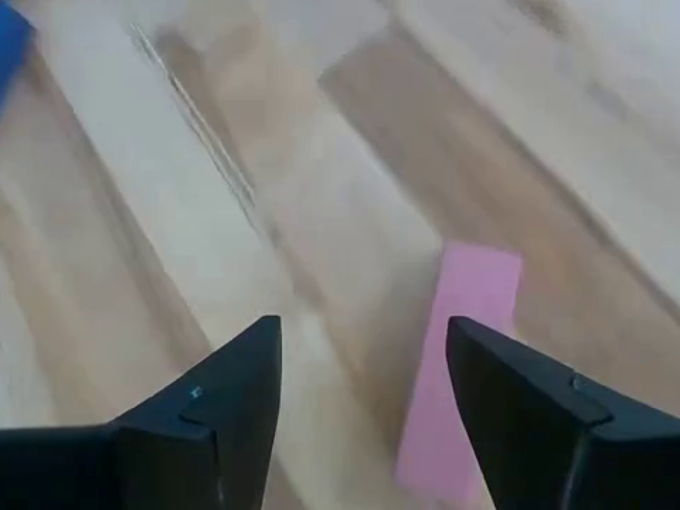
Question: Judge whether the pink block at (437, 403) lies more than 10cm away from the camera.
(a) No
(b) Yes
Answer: (b)

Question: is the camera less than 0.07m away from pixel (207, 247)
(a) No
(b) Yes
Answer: (a)

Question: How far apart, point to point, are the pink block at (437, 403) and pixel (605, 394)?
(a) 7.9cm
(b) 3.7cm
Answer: (a)

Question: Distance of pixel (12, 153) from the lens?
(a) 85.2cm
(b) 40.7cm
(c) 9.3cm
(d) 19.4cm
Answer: (d)

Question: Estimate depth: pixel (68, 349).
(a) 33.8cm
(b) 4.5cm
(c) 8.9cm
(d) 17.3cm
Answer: (d)

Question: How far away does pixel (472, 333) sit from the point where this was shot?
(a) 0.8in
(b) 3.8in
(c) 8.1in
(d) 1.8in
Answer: (b)

